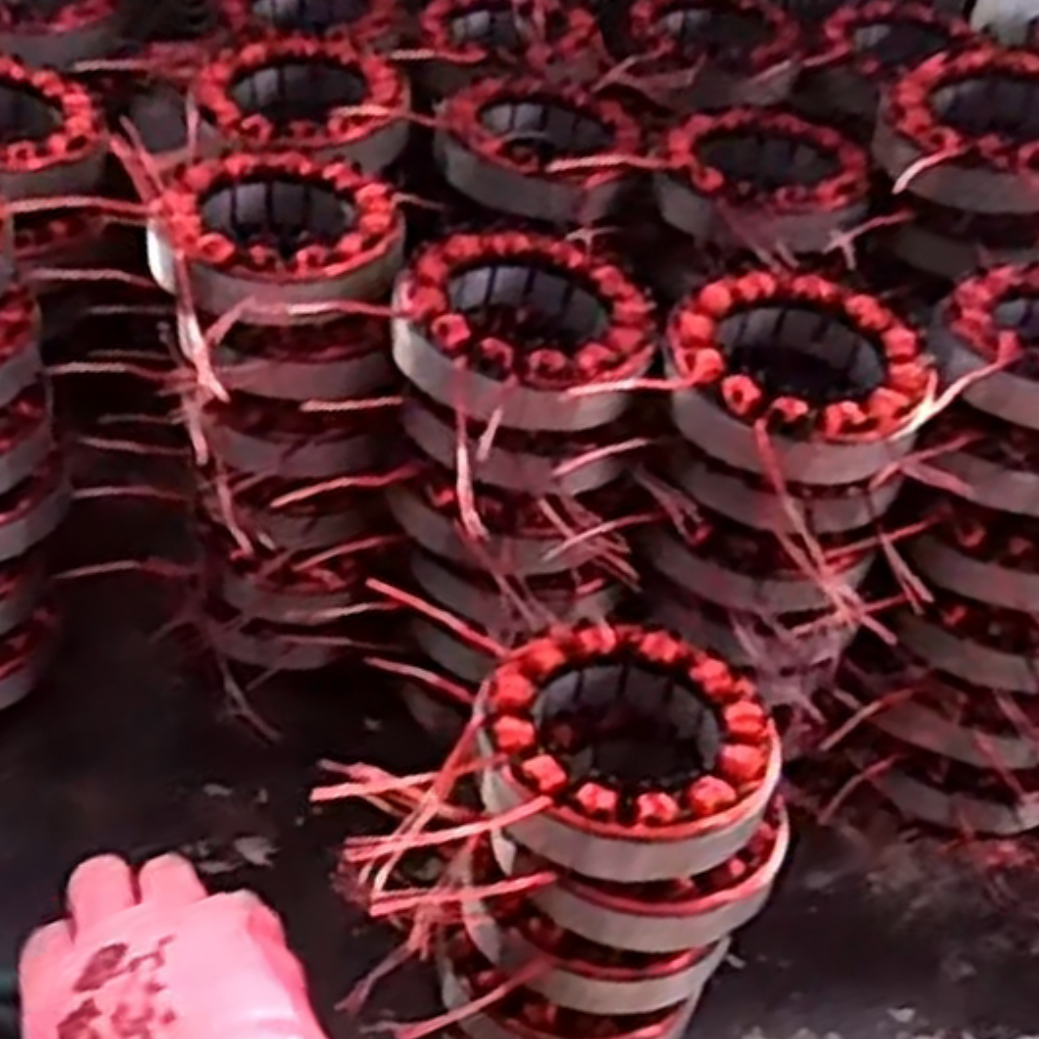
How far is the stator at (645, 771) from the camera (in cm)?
44.7
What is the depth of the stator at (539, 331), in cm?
49.7
